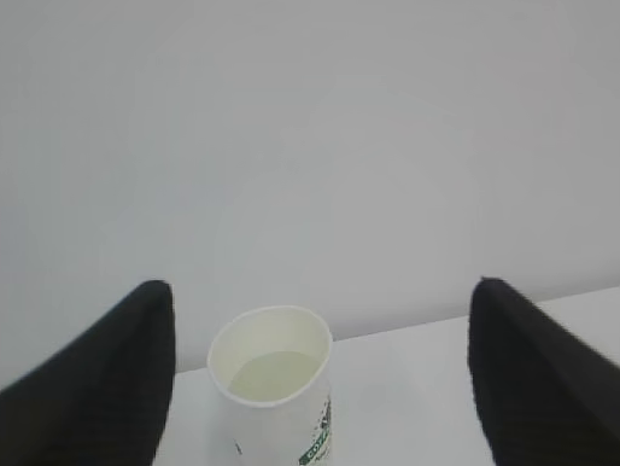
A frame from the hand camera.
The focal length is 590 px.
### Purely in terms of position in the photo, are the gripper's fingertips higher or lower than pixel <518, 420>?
higher

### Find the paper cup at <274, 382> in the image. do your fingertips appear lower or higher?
higher

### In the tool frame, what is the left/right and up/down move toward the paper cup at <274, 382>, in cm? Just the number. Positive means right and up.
[-2.8, -20.7]

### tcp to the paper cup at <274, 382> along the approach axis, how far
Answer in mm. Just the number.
222

